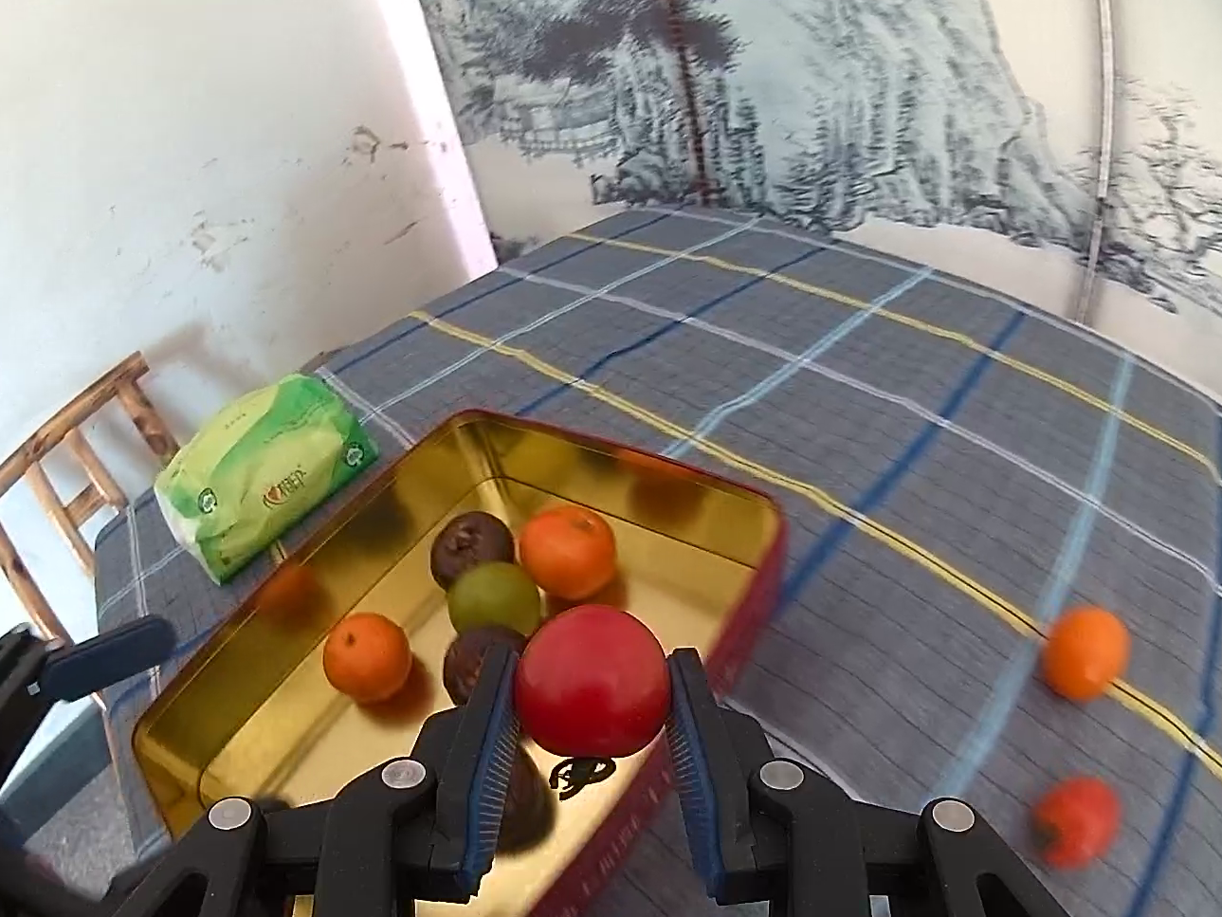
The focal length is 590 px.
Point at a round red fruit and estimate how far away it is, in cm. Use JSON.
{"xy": [591, 693], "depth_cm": 10.4}
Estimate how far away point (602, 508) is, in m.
0.282
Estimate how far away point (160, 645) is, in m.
0.166
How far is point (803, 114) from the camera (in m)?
0.517
